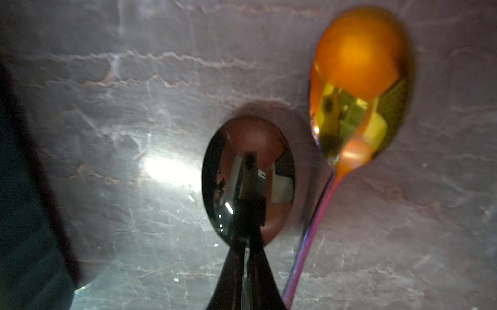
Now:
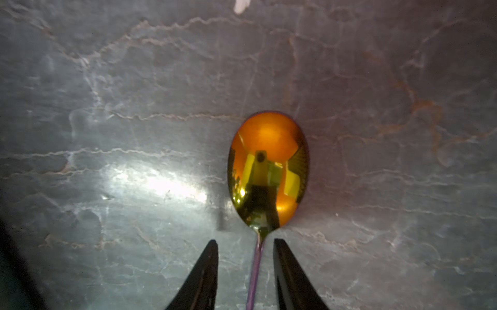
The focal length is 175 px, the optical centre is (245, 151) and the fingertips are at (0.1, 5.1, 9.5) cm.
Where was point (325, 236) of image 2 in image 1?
[402, 194]
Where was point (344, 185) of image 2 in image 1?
[443, 124]
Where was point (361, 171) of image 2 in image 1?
[471, 105]
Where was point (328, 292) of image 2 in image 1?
[389, 267]
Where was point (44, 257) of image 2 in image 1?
[75, 192]
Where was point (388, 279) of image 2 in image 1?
[469, 259]
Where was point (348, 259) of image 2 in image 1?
[424, 227]
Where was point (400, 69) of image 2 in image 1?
out of view
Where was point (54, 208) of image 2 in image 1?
[91, 130]
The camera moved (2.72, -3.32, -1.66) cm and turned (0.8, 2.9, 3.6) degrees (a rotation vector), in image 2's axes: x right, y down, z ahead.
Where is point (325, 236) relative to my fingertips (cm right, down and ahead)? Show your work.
Same point in image 1: (402, 194)
Lens distortion: small
Without the rotation = (402, 194) rotated by (-0.8, -2.9, -3.6) degrees = (389, 185)
Parallax in x = 389 - 325 = 64 px
Pixels from centre = 389 - 245 = 144 px
Depth = (focal length · move right - pixels from centre · move ahead) / parallax = (175 · 2.72 - 144 · (-1.66)) / 64 = (476 - (-239.04)) / 64 = 715.04 / 64 = 11.2 cm
Right of the camera ≈ 5.1 cm
Down from the camera ≈ 5.1 cm
Offset = (right, down, depth) - fingertips = (5.1, 5.1, 11.2) - (0.1, 5.1, 9.5) = (5.0, 0.0, 1.7) cm
Is that point where the fingertips would close? no
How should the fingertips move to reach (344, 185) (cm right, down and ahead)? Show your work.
Same point in image 1: (443, 124)
Lens distortion: small
Without the rotation = (443, 124) rotated by (-0.8, -2.9, -3.6) degrees = (422, 116)
Parallax in x = 422 - 344 = 78 px
Pixels from centre = 422 - 245 = 177 px
Depth = (focal length · move right - pixels from centre · move ahead) / parallax = (175 · 2.72 - 177 · (-1.66)) / 78 = (476 - (-293.82)) / 78 = 769.82 / 78 = 9.9 cm
Right of the camera = (x - centre x) · depth / focal length = (344 - 245) · 9.9 / 175 = 5.6 cm
Down from the camera = (y - centre y) · depth / focal length = (185 - 151) · 9.9 / 175 = 1.9 cm
Offset = (right, down, depth) - fingertips = (5.6, 1.9, 9.9) - (0.1, 5.1, 9.5) = (5.5, -3.2, 0.4) cm
Is that point where the fingertips would close? no
